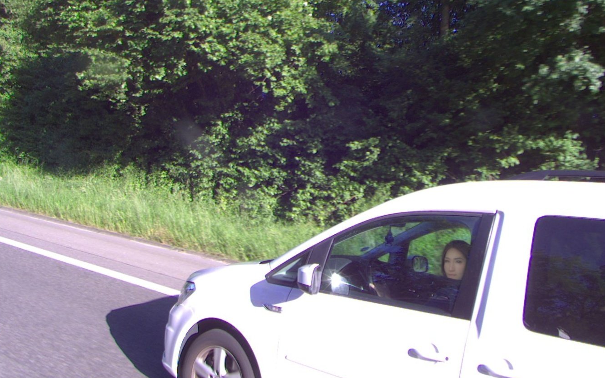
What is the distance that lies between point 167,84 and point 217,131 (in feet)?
10.3

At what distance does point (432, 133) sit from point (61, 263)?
8.72 meters

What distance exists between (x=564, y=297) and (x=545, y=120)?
903 cm

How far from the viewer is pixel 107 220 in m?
12.1

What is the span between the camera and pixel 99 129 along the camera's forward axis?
60.7ft

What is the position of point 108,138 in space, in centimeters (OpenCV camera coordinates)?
(-805, -200, 1853)

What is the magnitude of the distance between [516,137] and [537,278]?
8.69 metres

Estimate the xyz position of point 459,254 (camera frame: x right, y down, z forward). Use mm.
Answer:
(828, 334, 2368)

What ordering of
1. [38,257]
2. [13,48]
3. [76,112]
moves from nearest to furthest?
[38,257]
[76,112]
[13,48]

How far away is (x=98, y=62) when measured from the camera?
13455mm

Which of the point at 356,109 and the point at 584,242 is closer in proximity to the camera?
the point at 584,242

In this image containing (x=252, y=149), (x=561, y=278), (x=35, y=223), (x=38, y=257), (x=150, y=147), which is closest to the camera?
(x=561, y=278)

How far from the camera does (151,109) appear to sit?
58.8ft

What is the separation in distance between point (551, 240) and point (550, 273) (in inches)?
6.0

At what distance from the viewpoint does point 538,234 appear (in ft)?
6.98

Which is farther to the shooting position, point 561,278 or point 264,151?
point 264,151

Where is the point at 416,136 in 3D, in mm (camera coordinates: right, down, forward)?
(3271, -1461, 12963)

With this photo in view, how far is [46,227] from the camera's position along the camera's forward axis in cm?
1162

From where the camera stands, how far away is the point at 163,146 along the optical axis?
16570 millimetres

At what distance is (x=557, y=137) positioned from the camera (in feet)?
33.8

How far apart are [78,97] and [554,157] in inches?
722

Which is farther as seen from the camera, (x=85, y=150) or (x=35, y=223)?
(x=85, y=150)

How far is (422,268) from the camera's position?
7.77 ft
